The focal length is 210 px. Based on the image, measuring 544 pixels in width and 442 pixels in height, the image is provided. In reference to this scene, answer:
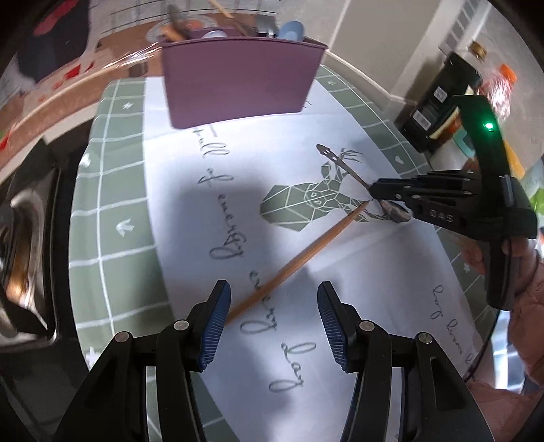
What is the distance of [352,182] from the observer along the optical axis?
218 millimetres

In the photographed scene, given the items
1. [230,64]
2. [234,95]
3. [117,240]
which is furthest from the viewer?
[234,95]

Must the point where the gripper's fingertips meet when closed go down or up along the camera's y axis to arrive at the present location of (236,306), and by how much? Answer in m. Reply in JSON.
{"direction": "down", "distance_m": 0.019}

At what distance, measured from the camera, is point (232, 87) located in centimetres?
18.2

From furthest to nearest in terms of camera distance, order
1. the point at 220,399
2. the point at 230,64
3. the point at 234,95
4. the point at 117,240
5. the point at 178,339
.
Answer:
the point at 234,95 > the point at 230,64 > the point at 117,240 > the point at 220,399 > the point at 178,339

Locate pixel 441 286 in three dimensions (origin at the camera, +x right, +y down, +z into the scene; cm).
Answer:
(20.1, 6.8, 18.3)

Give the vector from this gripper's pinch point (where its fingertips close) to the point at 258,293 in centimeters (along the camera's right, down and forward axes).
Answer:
(-1.0, 1.1, 1.5)

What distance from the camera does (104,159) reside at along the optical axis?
0.516 feet

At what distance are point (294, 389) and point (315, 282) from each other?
8.7 centimetres

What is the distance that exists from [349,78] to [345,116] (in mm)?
139

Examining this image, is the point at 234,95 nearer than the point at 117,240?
No

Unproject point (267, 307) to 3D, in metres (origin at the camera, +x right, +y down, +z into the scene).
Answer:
(-0.004, 0.055, 0.142)

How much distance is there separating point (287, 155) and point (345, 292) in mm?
150

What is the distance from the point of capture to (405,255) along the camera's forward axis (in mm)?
189

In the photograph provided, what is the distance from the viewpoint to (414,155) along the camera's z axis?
26.4cm

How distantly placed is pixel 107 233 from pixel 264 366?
0.159 meters

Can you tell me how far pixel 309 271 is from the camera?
6.36 inches

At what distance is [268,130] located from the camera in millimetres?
226

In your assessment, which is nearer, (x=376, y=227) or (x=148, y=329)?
(x=148, y=329)

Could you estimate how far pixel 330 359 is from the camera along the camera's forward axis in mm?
134

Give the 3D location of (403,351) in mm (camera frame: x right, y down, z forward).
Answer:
(48, 45, 56)

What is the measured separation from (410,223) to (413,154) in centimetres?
14.1

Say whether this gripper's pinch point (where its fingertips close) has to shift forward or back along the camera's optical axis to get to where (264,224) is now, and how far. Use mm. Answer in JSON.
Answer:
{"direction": "forward", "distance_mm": 43}

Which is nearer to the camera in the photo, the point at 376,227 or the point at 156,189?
the point at 156,189

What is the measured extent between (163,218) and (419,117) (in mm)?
408

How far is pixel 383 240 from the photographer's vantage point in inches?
7.52

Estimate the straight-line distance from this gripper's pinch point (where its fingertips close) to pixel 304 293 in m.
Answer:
0.036
